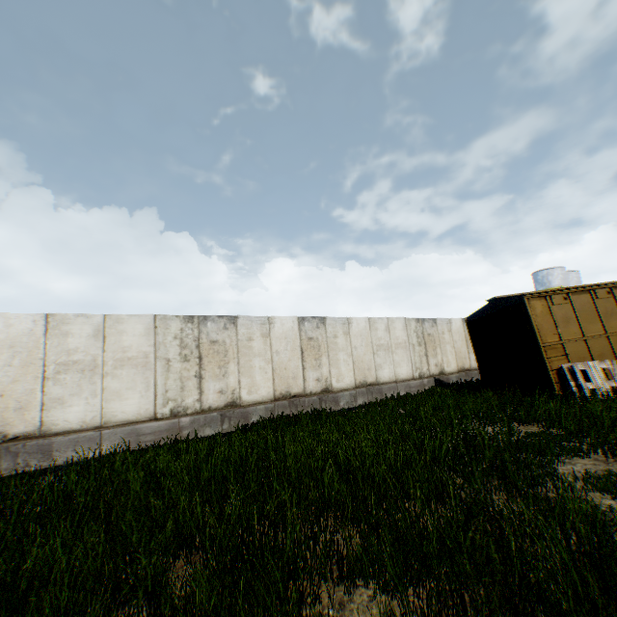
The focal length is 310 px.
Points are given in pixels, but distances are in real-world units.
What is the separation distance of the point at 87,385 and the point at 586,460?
10.7m

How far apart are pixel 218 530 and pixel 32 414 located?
668cm

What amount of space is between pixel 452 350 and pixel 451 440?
1197 cm

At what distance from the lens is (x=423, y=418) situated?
7316 millimetres

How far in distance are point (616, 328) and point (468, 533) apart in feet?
37.9

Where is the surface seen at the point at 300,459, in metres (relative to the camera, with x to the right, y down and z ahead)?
(-0.14, 2.51, 5.13)

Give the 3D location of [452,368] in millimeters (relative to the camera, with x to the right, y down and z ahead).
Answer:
(7636, 3192, 16344)

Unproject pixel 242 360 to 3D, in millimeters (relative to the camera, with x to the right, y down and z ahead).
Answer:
(-2186, 1707, 10211)

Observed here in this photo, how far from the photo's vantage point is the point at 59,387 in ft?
24.8

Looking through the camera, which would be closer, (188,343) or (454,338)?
(188,343)

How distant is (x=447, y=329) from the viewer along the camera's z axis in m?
16.8

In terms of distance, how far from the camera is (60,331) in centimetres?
779

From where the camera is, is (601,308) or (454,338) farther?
(454,338)

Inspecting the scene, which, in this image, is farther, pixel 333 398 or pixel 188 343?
pixel 333 398

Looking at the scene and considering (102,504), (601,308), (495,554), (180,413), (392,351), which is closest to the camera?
(495,554)

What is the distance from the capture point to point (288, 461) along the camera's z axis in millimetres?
5262

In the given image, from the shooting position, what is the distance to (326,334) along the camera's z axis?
12.3 m

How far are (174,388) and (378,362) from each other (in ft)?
27.3

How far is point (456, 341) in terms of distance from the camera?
670 inches

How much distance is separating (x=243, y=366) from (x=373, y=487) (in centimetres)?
671

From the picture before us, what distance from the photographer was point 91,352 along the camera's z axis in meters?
8.05

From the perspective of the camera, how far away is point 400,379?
554 inches

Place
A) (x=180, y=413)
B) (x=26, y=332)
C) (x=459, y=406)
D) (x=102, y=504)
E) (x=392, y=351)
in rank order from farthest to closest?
1. (x=392, y=351)
2. (x=459, y=406)
3. (x=180, y=413)
4. (x=26, y=332)
5. (x=102, y=504)
